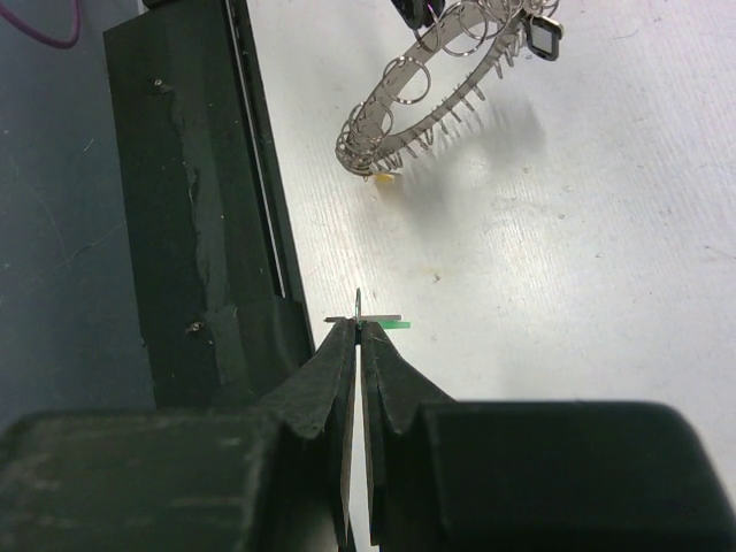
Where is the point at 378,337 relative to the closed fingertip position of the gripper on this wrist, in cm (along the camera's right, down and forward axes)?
(0.7, -0.2, -2.5)

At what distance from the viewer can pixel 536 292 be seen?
12.87 inches

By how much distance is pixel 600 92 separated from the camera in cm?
33.7

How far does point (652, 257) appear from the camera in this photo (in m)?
0.312

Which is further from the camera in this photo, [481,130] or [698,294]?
[481,130]

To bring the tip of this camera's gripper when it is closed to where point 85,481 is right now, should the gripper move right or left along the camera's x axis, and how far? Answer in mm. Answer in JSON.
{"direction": "left", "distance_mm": 16}

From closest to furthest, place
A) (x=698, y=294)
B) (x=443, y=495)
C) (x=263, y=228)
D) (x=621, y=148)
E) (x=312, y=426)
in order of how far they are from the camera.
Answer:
(x=443, y=495) < (x=312, y=426) < (x=698, y=294) < (x=621, y=148) < (x=263, y=228)

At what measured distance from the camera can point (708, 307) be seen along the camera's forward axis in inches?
11.79

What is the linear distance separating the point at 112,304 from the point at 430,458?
17.60 inches

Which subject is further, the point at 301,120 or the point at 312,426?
the point at 301,120

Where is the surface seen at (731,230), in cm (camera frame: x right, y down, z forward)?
(24.8, -3.0, 30.3)

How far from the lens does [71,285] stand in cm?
42.8

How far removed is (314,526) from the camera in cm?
6.3

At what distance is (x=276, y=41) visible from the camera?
415 millimetres

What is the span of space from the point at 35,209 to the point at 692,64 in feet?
1.945

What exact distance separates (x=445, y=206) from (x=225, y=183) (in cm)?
19.6

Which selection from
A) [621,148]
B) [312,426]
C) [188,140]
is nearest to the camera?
[312,426]

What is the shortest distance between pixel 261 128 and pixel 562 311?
29.5cm

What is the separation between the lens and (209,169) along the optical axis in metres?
0.410

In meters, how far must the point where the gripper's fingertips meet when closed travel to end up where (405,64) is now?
0.133

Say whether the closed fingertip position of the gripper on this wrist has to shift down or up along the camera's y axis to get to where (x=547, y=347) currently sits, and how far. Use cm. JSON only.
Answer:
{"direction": "down", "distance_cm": 3.3}

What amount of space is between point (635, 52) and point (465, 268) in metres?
0.206

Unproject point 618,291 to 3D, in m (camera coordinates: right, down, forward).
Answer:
(0.176, 0.012, 0.314)

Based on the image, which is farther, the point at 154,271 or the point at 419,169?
the point at 154,271

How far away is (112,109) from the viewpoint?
0.448m

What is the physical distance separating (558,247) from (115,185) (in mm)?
401

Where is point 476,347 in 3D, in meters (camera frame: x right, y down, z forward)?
(0.081, 0.054, 0.331)
